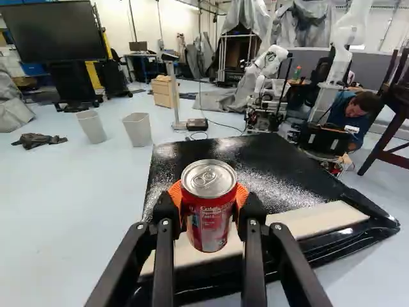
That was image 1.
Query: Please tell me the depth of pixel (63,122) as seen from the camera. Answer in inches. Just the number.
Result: 106.4
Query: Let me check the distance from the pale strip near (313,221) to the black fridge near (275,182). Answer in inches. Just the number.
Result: 4.4
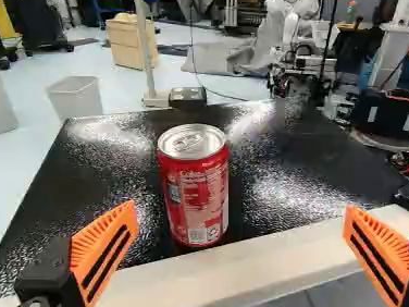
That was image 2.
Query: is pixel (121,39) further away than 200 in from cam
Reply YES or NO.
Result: NO
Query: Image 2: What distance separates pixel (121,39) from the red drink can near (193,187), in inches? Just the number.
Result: 140.4
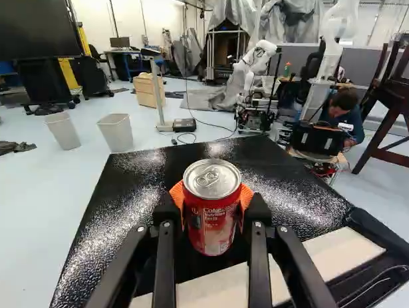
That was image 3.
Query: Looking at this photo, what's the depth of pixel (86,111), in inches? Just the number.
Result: 125.6
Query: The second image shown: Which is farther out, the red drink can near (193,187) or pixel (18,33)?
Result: pixel (18,33)
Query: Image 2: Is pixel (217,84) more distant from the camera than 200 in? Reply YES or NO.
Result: NO
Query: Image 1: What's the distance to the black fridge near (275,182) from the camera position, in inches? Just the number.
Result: 14.5
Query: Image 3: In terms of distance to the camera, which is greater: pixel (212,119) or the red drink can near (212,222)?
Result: pixel (212,119)
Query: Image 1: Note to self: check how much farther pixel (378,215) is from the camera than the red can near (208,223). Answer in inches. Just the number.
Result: 4.7
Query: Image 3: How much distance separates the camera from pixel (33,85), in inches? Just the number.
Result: 116.1
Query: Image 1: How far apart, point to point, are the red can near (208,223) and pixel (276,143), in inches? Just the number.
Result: 17.8
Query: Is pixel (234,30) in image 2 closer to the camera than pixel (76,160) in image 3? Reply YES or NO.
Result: NO
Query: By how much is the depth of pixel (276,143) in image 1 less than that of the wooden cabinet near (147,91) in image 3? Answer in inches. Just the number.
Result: 105.5
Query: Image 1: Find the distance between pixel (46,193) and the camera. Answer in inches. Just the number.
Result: 52.4
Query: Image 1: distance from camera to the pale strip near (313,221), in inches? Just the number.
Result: 11.0
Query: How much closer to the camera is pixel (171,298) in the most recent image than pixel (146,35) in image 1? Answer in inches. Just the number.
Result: 220.2
